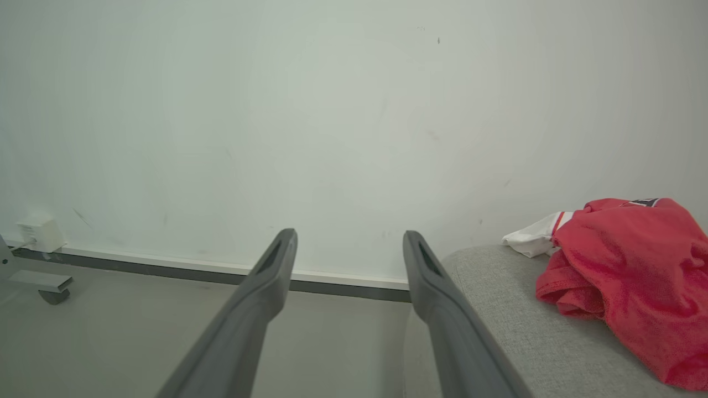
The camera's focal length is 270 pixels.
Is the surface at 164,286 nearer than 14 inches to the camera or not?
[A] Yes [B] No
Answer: B
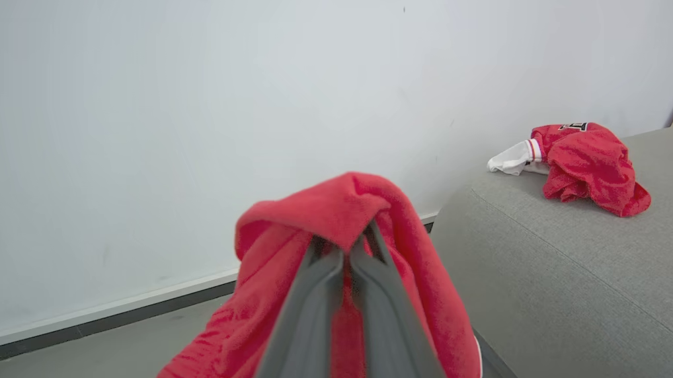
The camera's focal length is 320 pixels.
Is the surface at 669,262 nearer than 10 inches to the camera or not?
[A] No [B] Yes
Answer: A
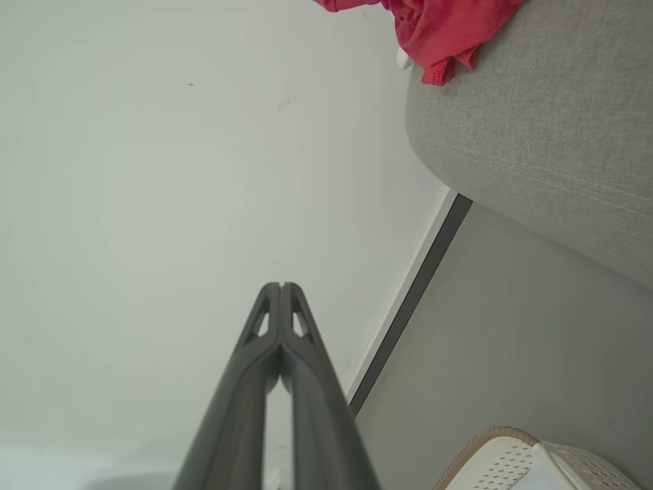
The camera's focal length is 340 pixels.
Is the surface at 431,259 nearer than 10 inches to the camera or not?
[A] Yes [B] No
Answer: B
